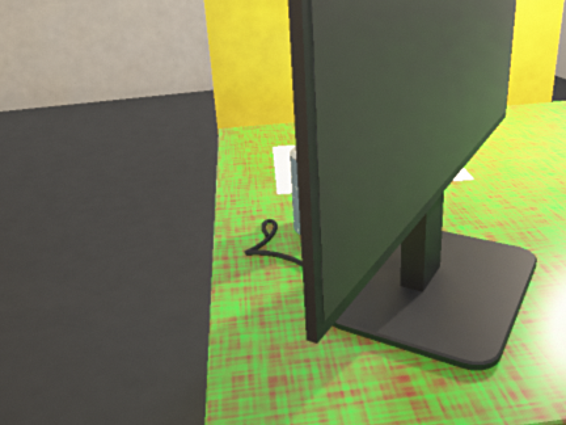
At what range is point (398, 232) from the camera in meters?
0.455

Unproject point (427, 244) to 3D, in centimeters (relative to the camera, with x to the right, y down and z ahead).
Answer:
(14.4, 3.2, 56.8)

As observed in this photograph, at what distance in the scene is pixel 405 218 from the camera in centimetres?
46.2

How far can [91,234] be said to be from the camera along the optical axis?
218.7 centimetres

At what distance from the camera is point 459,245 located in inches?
26.05

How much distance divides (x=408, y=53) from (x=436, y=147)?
125 mm

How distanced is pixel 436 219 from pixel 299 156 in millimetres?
311

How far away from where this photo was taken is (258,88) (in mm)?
1303

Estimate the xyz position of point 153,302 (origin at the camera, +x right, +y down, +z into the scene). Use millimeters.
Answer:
(-384, 267, 1755)

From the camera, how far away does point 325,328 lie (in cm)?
36.7

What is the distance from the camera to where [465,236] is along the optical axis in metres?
0.680

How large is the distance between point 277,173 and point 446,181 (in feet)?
1.341

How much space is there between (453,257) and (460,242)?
1.51 inches

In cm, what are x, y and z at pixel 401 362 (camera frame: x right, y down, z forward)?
(10.5, 13.2, 50.8)

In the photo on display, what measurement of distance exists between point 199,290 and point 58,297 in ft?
1.428

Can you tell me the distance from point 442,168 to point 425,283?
12.7 centimetres

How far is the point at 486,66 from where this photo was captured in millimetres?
606

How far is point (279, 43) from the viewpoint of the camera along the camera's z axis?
4.144 ft
